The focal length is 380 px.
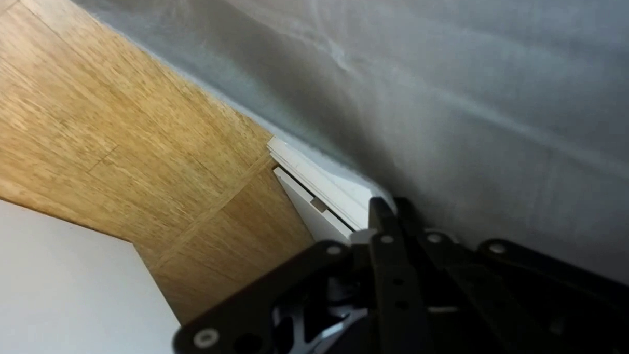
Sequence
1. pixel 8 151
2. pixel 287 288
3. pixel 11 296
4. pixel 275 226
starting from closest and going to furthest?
pixel 287 288 < pixel 11 296 < pixel 8 151 < pixel 275 226

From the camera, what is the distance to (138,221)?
1712 millimetres

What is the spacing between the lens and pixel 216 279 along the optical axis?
93.58 inches

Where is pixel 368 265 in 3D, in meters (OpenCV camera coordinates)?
(0.017, 0.028, 0.121)

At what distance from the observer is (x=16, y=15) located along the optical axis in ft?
3.32

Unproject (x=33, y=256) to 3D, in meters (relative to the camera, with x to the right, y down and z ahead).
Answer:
(-0.839, 0.237, 1.151)

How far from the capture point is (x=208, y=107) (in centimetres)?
160.7

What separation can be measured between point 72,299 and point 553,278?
1.31m

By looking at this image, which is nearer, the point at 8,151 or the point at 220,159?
the point at 8,151

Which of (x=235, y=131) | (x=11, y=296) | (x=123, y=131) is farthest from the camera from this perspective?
(x=235, y=131)

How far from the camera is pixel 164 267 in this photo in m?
2.00

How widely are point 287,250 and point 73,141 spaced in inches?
66.57

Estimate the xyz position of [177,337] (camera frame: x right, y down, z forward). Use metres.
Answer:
(-0.030, 0.036, 0.085)

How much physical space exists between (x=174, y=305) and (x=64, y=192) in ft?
3.63

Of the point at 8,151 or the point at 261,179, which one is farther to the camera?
the point at 261,179

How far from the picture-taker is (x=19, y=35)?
1042 millimetres

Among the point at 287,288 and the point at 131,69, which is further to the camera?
the point at 131,69

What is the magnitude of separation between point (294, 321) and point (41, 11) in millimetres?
1280

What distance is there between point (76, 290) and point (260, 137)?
103.4 cm

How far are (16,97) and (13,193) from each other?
0.35 m

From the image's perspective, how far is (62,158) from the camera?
4.361 feet

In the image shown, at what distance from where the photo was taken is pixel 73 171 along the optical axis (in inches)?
54.31

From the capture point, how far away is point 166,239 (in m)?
1.90
